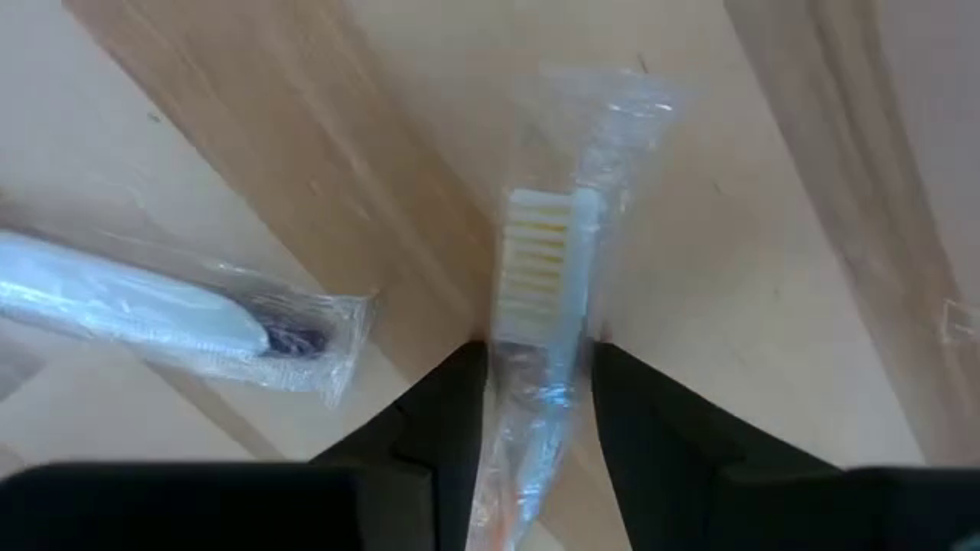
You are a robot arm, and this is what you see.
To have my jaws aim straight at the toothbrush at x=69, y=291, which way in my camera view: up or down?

up

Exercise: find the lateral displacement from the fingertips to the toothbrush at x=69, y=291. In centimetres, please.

left by 9.0 cm

